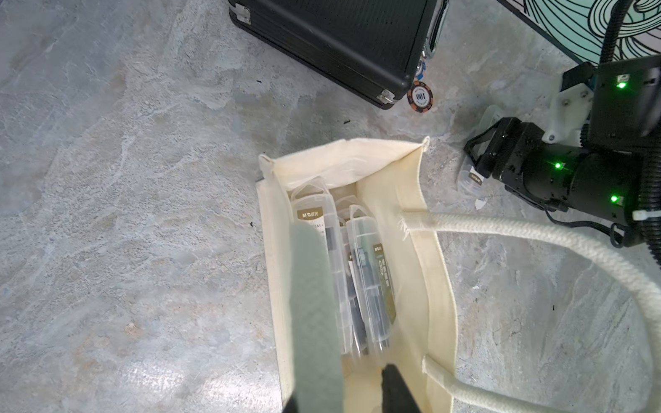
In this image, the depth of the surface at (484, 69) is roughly 17 inches.
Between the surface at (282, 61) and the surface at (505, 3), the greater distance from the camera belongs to the surface at (505, 3).
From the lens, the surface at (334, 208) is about 11 inches away.
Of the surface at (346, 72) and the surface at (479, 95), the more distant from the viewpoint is the surface at (479, 95).
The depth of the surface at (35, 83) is 11 inches.
